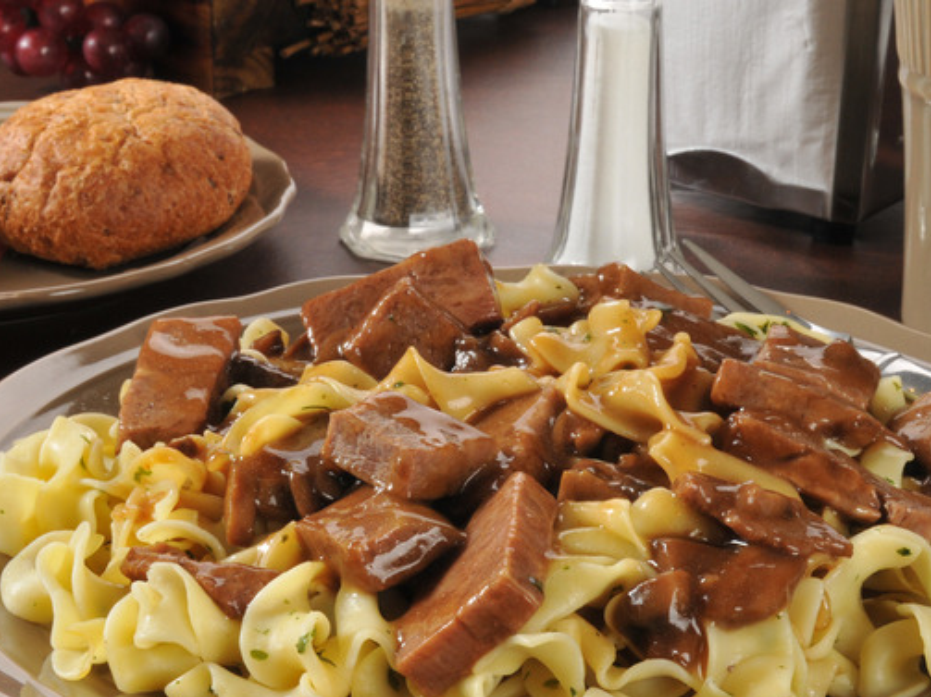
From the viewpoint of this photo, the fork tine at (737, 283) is 23.9 inches away.
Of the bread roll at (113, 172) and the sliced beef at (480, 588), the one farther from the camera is the bread roll.
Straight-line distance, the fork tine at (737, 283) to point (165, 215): 6.7 inches.
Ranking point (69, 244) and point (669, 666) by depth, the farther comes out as point (69, 244).
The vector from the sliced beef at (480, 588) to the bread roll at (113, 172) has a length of 10.0 inches.
